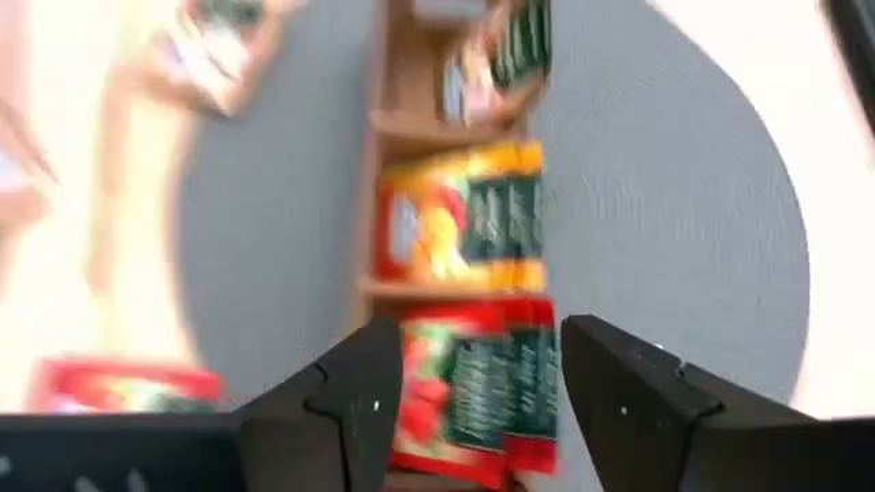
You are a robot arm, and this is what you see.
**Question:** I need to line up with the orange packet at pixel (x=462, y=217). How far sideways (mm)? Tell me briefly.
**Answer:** 1 mm to the left, more or less.

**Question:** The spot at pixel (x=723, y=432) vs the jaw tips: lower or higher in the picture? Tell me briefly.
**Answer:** In the picture, the spot at pixel (x=723, y=432) appears lower than the jaw tips.

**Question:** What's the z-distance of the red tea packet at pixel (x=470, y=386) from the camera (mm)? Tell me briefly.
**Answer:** Estimated at 171 mm.

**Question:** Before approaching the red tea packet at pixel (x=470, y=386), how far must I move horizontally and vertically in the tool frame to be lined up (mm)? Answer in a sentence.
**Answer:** You'd move 1 mm to the right and 55 mm down.

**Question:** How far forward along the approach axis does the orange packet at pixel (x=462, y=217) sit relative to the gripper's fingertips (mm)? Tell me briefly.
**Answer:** 85 mm along the approach axis.

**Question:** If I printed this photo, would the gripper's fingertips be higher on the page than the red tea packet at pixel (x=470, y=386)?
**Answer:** Yes.

